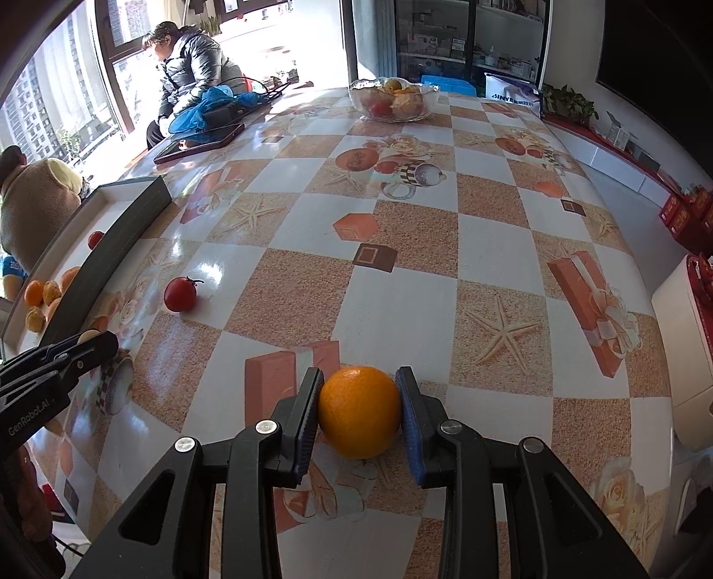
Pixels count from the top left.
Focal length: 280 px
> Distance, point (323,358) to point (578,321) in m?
0.159 metres
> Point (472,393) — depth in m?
0.121 metres
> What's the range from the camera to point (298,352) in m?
0.138 metres
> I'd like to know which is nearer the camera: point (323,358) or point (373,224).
Point (323,358)
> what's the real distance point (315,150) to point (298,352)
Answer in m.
0.228 metres
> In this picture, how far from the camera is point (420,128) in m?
0.289 metres
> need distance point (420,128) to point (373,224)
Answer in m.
0.205 metres
